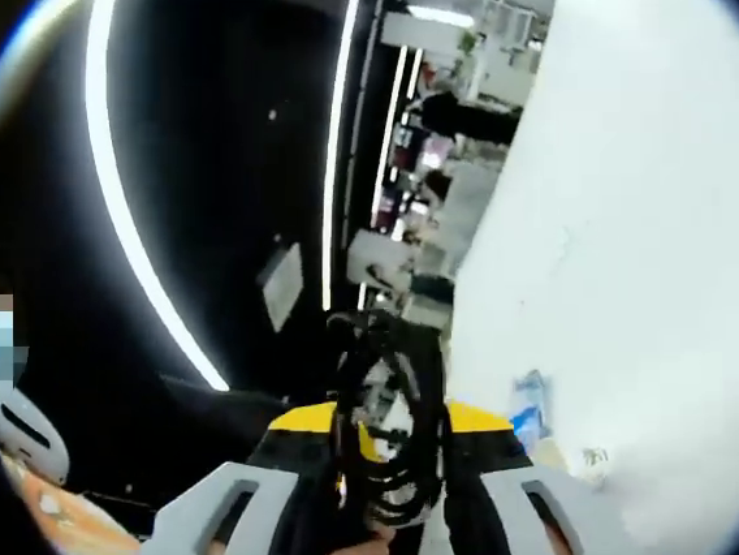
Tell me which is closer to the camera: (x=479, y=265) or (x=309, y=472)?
(x=309, y=472)

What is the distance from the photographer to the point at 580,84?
12.82 inches

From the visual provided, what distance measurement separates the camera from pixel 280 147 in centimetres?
287.8

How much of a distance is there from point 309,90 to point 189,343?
3189mm

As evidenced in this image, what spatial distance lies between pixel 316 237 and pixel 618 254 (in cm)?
423.3

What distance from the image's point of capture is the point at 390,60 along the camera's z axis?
4330 millimetres

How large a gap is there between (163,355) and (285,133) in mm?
2764

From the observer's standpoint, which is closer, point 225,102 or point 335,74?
point 225,102

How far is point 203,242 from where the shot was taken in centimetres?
229.9

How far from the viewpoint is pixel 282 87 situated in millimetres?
2480

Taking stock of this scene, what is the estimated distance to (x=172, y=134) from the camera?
5.124ft

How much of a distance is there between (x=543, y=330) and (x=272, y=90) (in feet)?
10.48

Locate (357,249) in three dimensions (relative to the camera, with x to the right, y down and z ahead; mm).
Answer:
(-204, -464, 4563)

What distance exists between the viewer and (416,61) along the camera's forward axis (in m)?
4.19

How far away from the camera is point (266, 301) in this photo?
325.8 cm

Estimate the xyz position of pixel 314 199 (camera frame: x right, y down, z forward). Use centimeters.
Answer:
(-81.7, -113.7, 390.1)

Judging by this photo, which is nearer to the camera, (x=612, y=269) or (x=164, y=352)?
(x=612, y=269)
